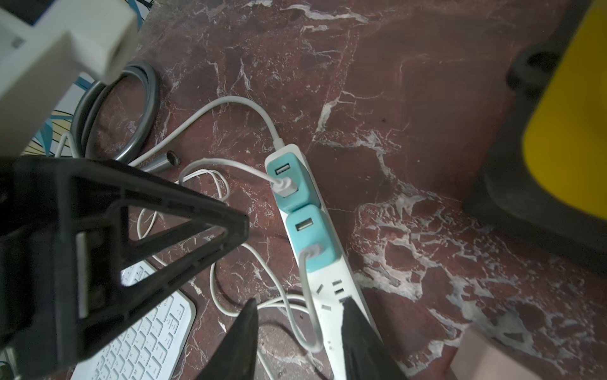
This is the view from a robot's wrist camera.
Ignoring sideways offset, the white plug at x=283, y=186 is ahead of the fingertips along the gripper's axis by 0.071 m.
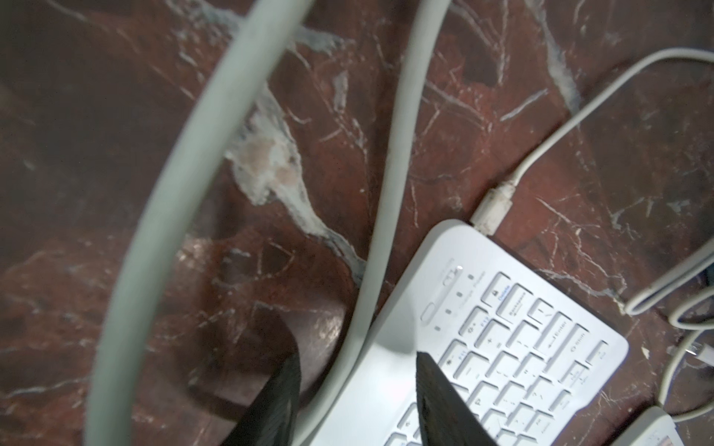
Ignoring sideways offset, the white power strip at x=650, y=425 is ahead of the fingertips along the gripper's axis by 0.030 m.
